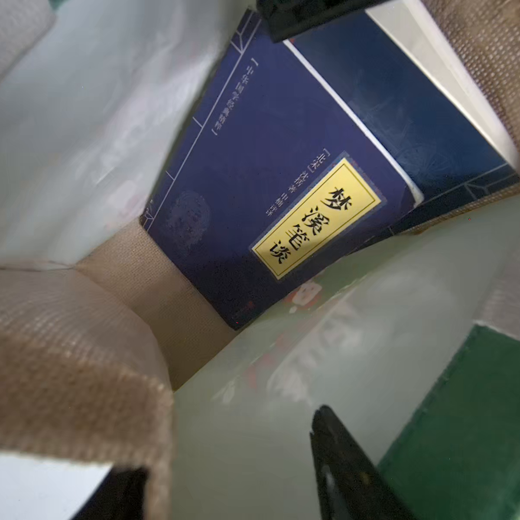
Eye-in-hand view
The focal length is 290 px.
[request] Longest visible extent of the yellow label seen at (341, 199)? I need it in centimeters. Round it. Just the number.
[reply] 8
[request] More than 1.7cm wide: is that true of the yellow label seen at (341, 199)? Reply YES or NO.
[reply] YES
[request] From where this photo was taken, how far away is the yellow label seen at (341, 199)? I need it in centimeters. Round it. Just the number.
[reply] 17
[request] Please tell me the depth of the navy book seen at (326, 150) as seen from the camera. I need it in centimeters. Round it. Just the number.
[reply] 16
